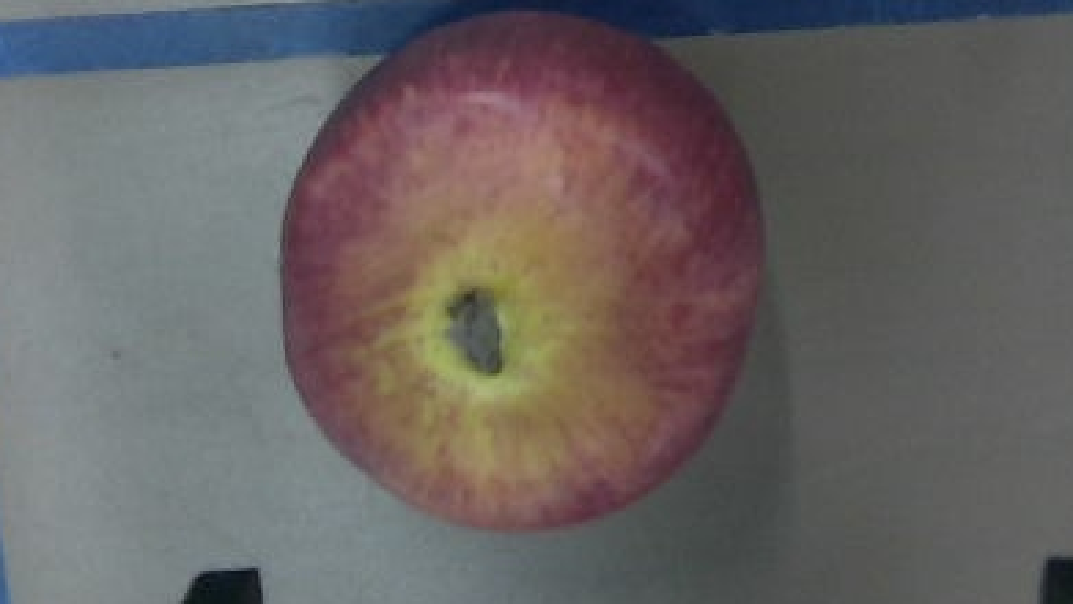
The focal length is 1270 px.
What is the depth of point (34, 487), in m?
0.240
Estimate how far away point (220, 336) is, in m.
0.235
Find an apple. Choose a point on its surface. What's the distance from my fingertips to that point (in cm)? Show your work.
Where the fingertips would meet: pixel (643, 593), depth ≈ 16.0 cm
Apple: pixel (520, 273), depth ≈ 17.5 cm
Forward = object depth - fingertip depth = 17.5 - 16.0 = 1.5 cm
Right of the fingertips ≈ -1.6 cm
Down from the fingertips ≈ -3.9 cm
Total distance = sqrt(forward^2 + right^2 + down^2) = sqrt(1.5^2 + (-1.6)^2 + (-3.9)^2) = 4.5 cm
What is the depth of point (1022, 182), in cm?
23.1
